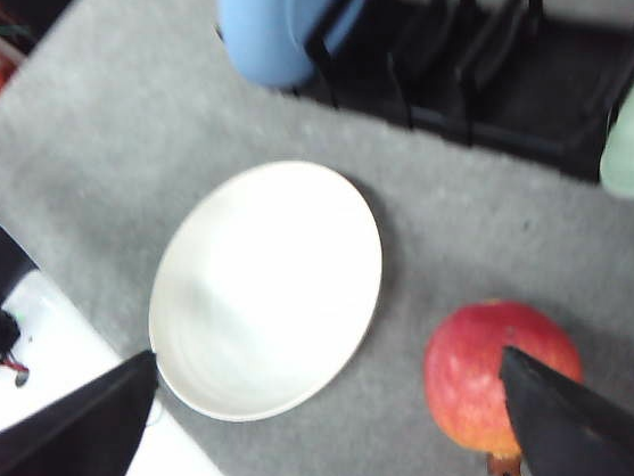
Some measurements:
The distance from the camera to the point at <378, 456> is 13 in.
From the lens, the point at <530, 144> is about 13 in away.
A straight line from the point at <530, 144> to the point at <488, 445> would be 8 in long.
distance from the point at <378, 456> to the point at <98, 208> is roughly 15 in
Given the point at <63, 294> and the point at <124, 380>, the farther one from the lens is the point at <63, 294>.
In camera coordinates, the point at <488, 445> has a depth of 10 in.
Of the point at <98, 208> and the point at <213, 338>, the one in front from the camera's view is the point at <213, 338>.
